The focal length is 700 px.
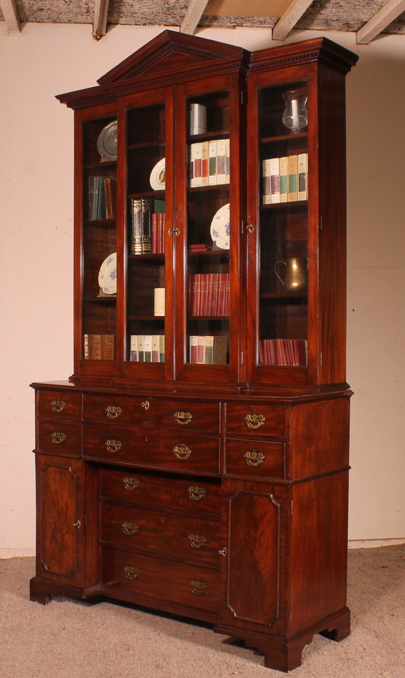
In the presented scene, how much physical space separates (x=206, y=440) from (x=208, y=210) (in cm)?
95

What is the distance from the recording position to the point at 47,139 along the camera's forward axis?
3842 millimetres

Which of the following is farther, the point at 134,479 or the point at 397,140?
the point at 397,140

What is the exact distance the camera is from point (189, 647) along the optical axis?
2660 millimetres

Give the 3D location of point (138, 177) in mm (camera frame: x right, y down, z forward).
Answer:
(-283, -718, 3092)

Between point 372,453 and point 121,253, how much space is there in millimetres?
1845

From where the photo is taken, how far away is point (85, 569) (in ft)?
10.0

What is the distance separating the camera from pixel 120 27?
12.5 ft

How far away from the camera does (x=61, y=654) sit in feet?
8.50

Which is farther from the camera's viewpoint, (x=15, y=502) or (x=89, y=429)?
(x=15, y=502)

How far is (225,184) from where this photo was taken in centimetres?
283

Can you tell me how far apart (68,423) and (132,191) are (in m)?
1.07

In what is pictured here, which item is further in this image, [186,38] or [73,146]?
[73,146]

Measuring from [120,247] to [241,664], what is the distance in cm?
176

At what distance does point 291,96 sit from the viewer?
8.95 feet

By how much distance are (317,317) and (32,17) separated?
238cm

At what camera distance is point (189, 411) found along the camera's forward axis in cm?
274

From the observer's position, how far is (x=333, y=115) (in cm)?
275

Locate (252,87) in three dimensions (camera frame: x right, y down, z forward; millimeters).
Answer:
(197, -1000, 2771)

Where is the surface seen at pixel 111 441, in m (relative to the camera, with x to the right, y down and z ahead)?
(-0.39, 0.44, 2.97)

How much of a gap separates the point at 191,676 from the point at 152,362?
124 cm
